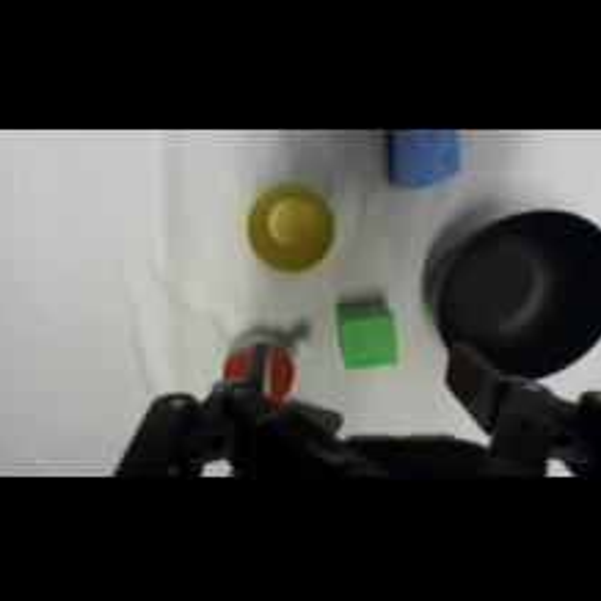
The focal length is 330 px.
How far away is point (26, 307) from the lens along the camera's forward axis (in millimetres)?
402

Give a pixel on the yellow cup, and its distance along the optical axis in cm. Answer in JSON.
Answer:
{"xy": [290, 227], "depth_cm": 36.9}

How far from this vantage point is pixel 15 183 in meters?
0.36

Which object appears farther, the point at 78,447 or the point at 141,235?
the point at 78,447

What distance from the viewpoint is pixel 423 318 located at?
0.40m

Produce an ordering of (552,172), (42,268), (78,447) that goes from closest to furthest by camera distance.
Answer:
(552,172) < (42,268) < (78,447)

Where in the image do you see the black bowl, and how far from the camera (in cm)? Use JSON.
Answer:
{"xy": [522, 290], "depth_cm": 37.8}

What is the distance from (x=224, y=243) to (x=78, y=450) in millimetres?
362

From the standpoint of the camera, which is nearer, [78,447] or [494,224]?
[494,224]

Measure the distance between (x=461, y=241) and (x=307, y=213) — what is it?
0.17 metres

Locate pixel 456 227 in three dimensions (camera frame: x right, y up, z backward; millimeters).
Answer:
(171, 80, -368)

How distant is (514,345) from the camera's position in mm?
372

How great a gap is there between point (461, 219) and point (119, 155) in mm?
371

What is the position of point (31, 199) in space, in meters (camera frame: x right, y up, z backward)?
(-0.294, 0.110, -0.368)

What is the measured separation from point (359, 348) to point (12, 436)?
1.606 ft

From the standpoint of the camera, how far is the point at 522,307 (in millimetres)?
381

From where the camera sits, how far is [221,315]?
1.314 ft

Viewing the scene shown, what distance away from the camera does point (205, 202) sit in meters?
0.36

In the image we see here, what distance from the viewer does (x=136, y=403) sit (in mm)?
437
